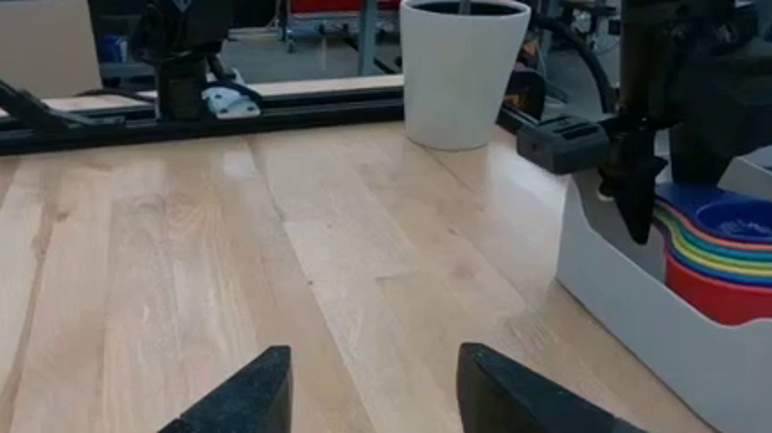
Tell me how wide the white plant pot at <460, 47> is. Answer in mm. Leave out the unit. 105
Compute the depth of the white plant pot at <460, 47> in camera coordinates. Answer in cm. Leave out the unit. 55.5
